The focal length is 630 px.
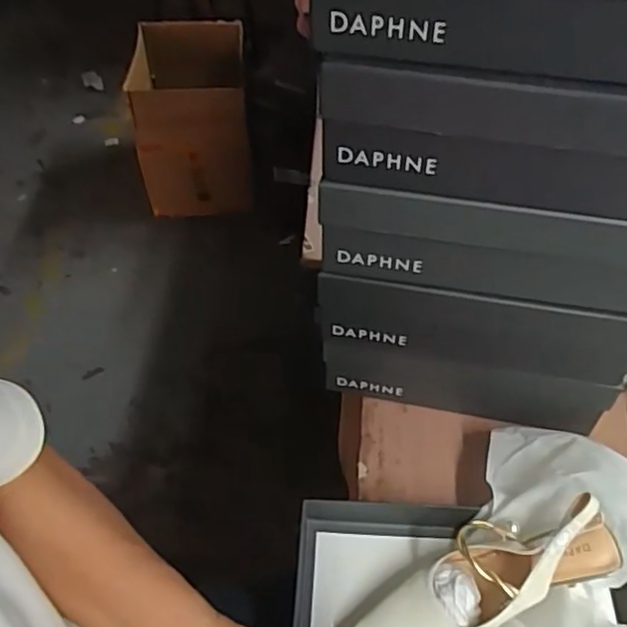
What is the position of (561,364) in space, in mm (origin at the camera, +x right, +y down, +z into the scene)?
(235, 49, 588)

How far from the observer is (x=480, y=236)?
0.506 m

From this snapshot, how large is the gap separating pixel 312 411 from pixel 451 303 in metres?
0.897

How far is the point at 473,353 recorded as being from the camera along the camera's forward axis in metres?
0.602

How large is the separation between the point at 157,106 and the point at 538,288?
130.2 cm

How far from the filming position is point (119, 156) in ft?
6.686

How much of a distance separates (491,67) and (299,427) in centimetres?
108.2

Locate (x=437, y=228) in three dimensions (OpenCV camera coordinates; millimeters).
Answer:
(99, -67, 506)

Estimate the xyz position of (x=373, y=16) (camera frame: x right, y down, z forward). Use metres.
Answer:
(0.038, -0.184, 0.407)

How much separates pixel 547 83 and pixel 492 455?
342 mm

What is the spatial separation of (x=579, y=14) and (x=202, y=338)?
1278 millimetres

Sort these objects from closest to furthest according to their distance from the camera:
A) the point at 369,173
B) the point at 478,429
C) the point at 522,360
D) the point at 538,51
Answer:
the point at 538,51 < the point at 369,173 < the point at 522,360 < the point at 478,429

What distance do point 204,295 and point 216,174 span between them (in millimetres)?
343

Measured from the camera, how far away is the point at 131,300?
166.6 centimetres

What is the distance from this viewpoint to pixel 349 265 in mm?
556

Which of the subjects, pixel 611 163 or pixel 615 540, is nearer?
pixel 611 163

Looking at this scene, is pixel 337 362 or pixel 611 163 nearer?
pixel 611 163

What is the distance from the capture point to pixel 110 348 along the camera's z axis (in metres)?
1.605

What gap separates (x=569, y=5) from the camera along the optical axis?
383mm

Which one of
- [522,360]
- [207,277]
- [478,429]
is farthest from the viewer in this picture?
[207,277]

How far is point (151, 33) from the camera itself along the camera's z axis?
179.5cm

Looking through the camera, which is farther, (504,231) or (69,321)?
(69,321)

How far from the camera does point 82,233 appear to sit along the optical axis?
176.9 cm
